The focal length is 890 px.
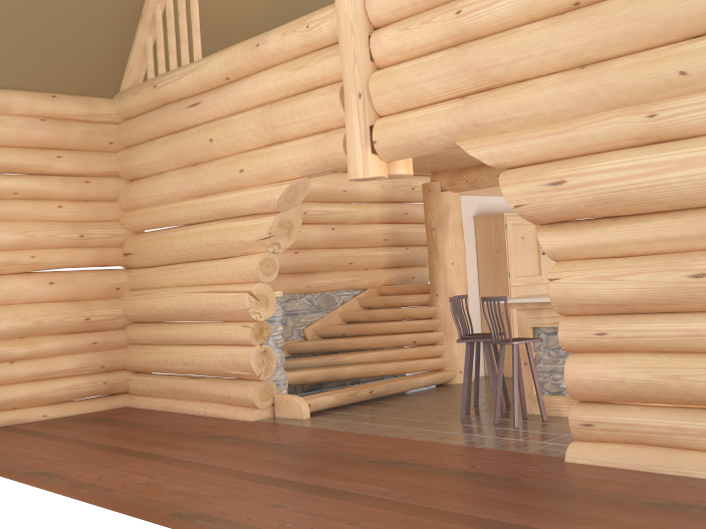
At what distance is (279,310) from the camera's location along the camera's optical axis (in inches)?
430

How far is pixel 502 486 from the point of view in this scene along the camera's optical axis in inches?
255

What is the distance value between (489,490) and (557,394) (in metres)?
3.23

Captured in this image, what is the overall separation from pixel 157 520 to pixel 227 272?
5021 millimetres

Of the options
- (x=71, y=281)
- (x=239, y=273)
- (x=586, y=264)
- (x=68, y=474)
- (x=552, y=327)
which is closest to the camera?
(x=586, y=264)

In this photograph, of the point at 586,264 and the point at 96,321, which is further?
the point at 96,321

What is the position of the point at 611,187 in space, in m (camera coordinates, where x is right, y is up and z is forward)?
(1.98, 0.59, 6.75)

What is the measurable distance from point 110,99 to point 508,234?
603cm

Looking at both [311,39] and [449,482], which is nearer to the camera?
[449,482]

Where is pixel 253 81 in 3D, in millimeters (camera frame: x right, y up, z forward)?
(-1149, 2119, 10420)

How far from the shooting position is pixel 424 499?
6.29m

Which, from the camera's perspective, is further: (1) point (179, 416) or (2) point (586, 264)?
(1) point (179, 416)

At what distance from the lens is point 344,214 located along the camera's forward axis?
1322 centimetres

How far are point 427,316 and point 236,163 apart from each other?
3.84m

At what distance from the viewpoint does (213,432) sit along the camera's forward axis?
9968 mm

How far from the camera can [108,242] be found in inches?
503

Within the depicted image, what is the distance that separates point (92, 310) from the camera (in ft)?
41.0

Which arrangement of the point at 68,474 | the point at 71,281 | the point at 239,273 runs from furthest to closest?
the point at 71,281
the point at 239,273
the point at 68,474

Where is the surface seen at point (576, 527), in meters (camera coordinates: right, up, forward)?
(1.36, -1.60, 5.33)

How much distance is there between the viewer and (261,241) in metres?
10.5

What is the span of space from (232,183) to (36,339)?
364 cm

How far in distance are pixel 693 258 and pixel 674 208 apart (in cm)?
43

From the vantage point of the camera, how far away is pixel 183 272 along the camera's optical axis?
38.8 ft
